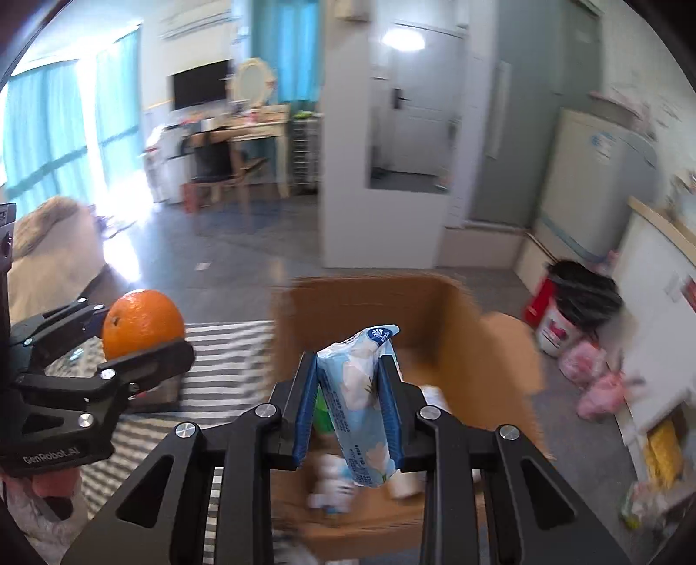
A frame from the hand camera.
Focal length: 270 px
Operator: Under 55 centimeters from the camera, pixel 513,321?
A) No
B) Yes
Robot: B
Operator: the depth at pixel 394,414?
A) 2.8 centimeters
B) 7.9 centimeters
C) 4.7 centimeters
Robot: B
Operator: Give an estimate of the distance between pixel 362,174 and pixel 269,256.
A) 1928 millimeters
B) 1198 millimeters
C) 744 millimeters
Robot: C
